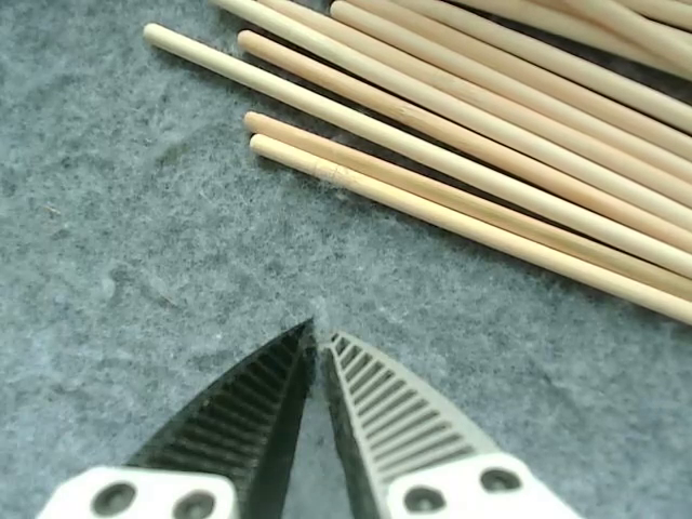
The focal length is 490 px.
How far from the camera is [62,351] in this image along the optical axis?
0.467ft

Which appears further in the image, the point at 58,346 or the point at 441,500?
the point at 58,346

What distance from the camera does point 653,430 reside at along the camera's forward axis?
0.127 m

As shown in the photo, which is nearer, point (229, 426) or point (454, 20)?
point (229, 426)

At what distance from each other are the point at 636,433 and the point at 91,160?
170 mm

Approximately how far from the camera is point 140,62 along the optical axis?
148 mm

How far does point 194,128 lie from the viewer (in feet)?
0.476

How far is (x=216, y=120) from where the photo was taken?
0.475 feet

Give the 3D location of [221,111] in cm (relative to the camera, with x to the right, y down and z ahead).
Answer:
(-3.7, -4.3, 14.5)

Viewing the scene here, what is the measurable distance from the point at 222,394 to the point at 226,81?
9.5cm

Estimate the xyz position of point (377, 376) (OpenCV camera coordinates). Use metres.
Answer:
(0.007, 0.024, 0.100)

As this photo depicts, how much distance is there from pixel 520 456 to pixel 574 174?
0.076 m

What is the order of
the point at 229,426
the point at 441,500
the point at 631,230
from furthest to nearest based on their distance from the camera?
the point at 631,230, the point at 229,426, the point at 441,500

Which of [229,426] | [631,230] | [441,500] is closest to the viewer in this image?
[441,500]

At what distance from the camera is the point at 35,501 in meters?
0.140

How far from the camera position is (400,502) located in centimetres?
6.2

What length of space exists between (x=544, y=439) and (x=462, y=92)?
0.314ft

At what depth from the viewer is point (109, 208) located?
145 millimetres

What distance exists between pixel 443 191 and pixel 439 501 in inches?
3.41

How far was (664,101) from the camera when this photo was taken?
13.0 cm

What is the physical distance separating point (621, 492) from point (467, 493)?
8.9 centimetres

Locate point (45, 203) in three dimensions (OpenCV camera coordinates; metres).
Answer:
(-0.090, -0.016, 0.147)

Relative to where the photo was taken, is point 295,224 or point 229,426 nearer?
point 229,426
